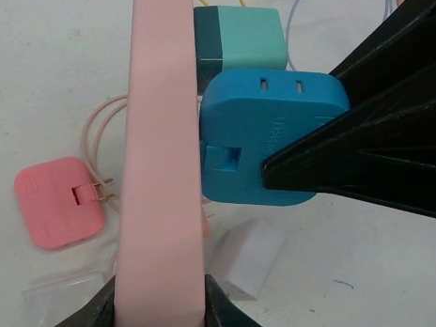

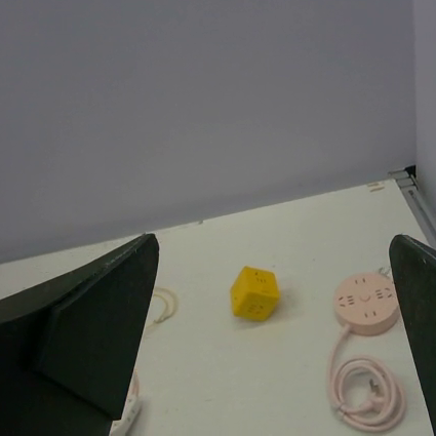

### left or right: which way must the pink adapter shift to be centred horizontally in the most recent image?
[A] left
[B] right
[A]

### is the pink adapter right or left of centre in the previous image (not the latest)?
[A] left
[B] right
[A]

